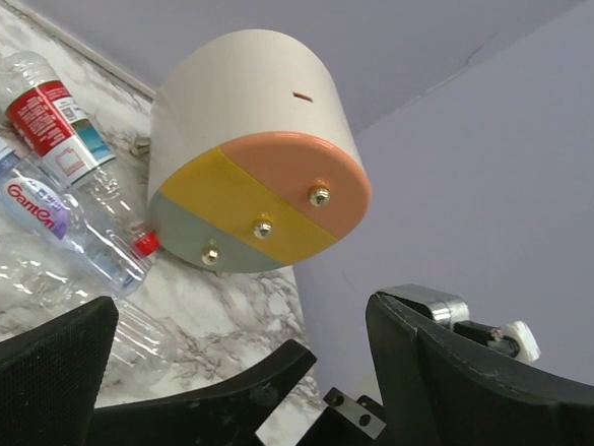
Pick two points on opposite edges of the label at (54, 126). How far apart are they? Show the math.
Physical size ≈ 8.9 cm
Edge pixels: (28, 91), (88, 172)
Apparent size = √((88 − 28)² + (172 − 91)²) = 101 px
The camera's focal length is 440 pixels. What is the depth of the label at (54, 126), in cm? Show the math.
Depth = focal length × physical size ÷ apparent size = 440 × 8.9 ÷ 101 = 38.8 cm
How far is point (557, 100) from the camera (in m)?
0.650
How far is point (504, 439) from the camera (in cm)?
6.8
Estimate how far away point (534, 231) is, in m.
0.624
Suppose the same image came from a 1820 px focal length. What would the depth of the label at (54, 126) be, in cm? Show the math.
Depth = focal length × physical size ÷ apparent size = 1820 × 8.9 ÷ 101 = 160.4 cm
